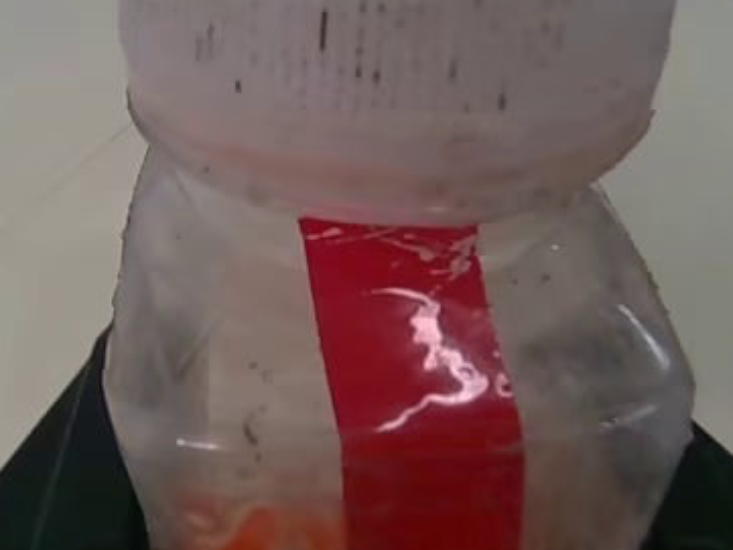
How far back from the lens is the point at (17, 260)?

31.3 cm

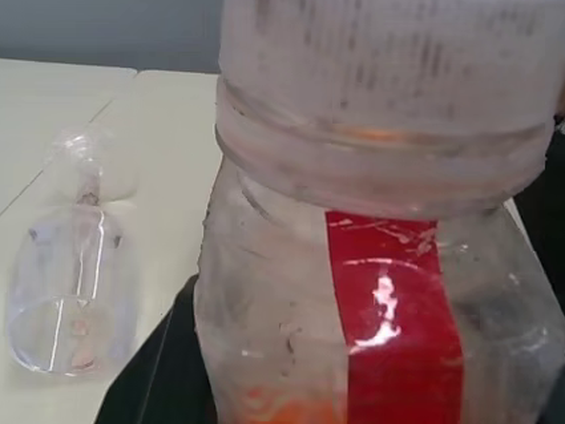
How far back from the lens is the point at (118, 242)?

36.8 cm

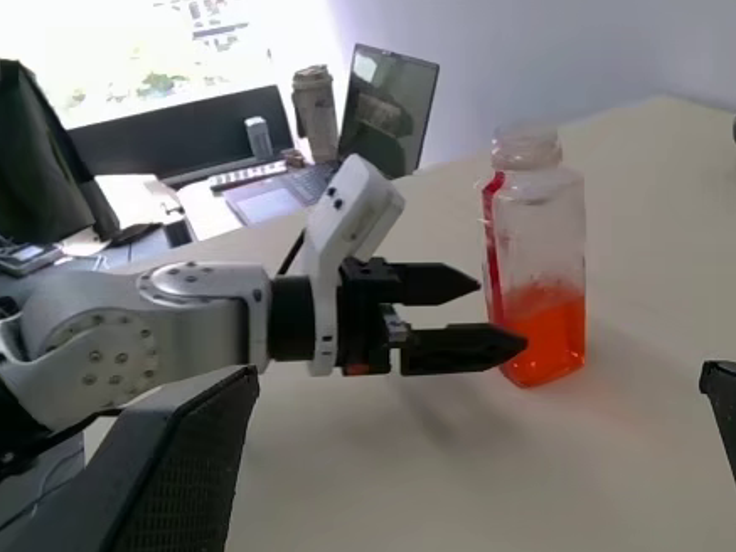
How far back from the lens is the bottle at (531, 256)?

37.2 cm

